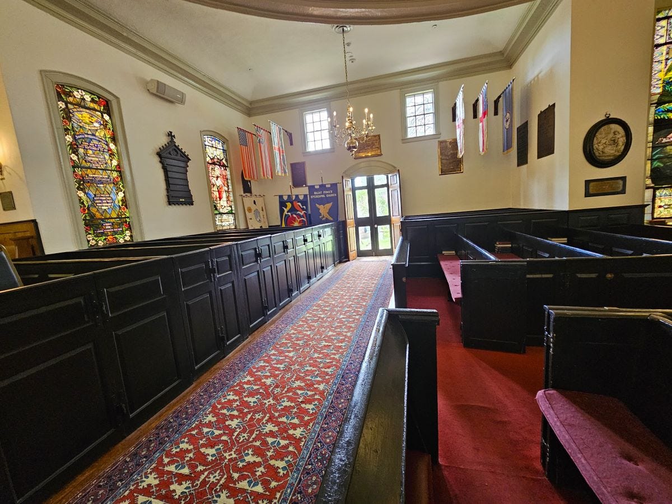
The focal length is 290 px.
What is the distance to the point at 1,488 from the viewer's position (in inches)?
53.6

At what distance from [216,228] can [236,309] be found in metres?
4.31

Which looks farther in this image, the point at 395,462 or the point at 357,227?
the point at 357,227

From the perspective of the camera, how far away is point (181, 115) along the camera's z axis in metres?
6.09

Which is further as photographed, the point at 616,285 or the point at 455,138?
the point at 455,138

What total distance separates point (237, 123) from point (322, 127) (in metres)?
2.39

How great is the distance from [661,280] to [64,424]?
4.08 meters

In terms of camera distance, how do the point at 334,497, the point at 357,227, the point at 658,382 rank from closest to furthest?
the point at 334,497
the point at 658,382
the point at 357,227

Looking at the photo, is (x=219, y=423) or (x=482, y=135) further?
(x=482, y=135)

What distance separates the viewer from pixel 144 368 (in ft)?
7.00

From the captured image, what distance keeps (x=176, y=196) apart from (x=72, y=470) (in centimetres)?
508

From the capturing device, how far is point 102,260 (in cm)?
228

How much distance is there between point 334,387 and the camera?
237 cm

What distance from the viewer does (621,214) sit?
435cm

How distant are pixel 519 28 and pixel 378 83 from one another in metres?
3.14

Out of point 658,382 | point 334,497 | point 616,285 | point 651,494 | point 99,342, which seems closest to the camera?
point 334,497

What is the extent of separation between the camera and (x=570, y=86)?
423 cm

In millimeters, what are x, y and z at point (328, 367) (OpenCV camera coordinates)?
(-70, 1071, 2664)

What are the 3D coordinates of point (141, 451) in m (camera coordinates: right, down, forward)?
(-1.26, 1.29, 1.85)

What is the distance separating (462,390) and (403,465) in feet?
5.50

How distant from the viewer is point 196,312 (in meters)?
2.68

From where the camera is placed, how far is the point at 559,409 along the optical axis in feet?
3.85

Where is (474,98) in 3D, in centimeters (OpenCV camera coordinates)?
(341, -379, 708)
